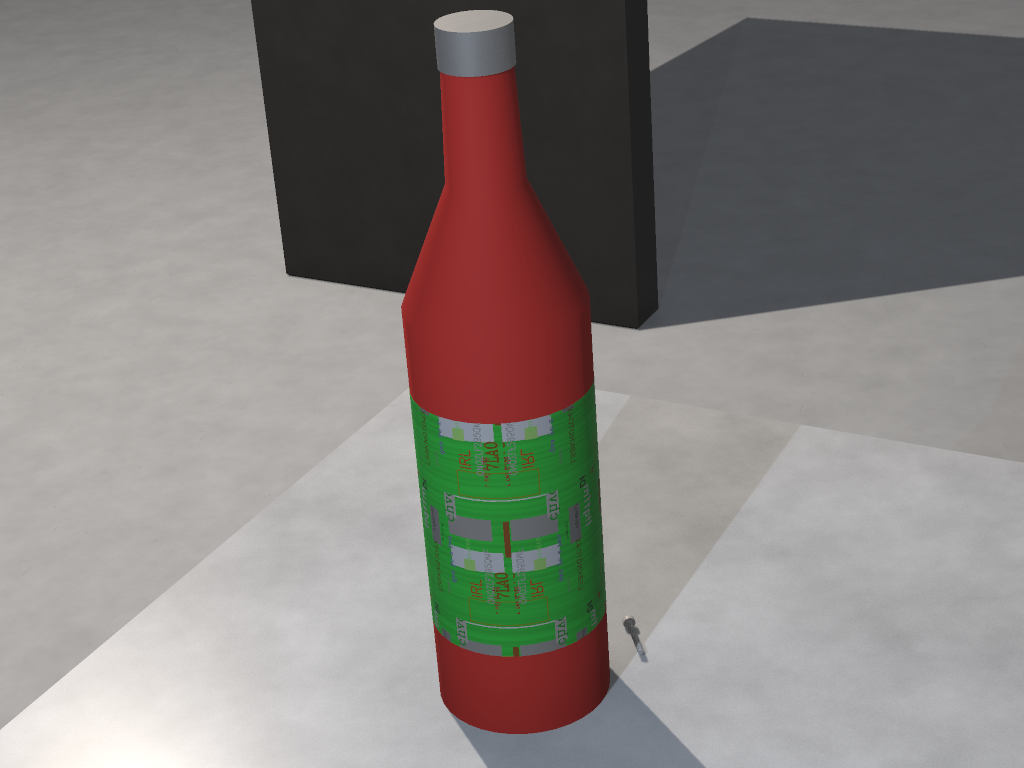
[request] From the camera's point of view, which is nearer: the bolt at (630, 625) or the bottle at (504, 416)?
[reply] The bottle, I think.
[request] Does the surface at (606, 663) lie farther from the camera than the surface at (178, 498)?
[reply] No
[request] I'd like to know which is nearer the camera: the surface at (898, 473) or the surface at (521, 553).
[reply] The surface at (521, 553) is the nearer one.
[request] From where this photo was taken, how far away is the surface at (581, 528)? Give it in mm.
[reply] It's 789 mm away.
